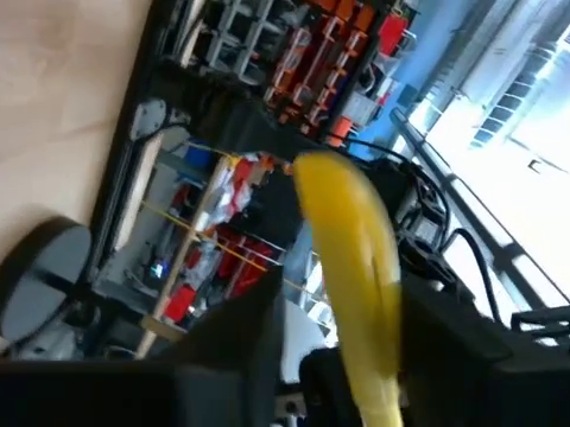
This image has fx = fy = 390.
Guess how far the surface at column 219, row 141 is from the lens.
0.47 meters
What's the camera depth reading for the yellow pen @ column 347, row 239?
0.08 meters
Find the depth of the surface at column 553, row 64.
3.14 meters
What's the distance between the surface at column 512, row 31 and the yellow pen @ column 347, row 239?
4.77 meters
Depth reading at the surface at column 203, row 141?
0.48 meters
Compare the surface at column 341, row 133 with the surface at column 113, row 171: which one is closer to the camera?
the surface at column 113, row 171
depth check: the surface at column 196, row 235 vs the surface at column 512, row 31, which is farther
the surface at column 512, row 31
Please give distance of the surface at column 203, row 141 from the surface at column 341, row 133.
1.69 meters
